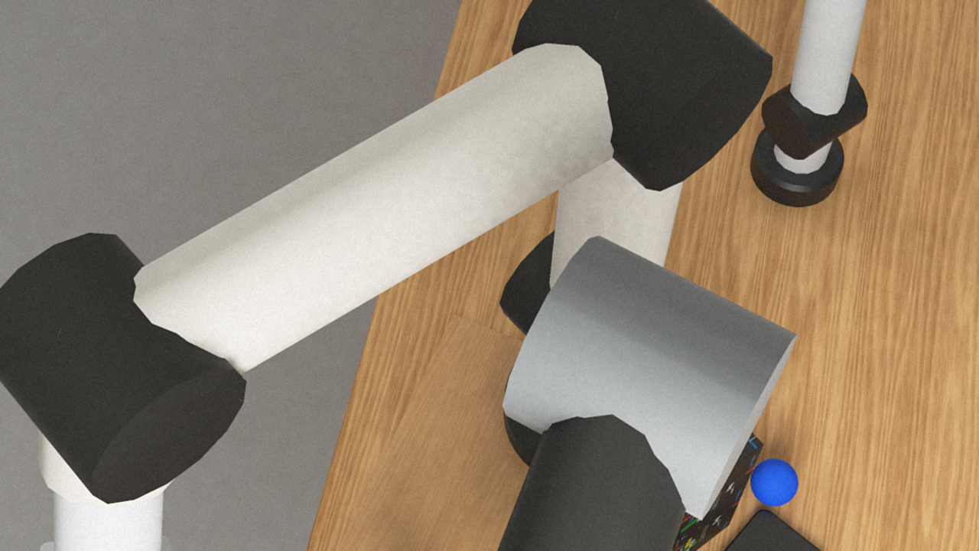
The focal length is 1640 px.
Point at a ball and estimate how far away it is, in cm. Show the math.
Pixel: (774, 482)
Edges: (757, 498), (790, 465)
Size in the image = sqrt((790 - 757)**2 + (498 - 465)**2) = 47 px
Real size ~ 3.9 cm
Depth = focal length * real size / size in the image = 1640 * 3.9 / 47 = 136.1 cm
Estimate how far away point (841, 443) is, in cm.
141.7
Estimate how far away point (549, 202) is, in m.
1.526
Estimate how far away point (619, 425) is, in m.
0.746
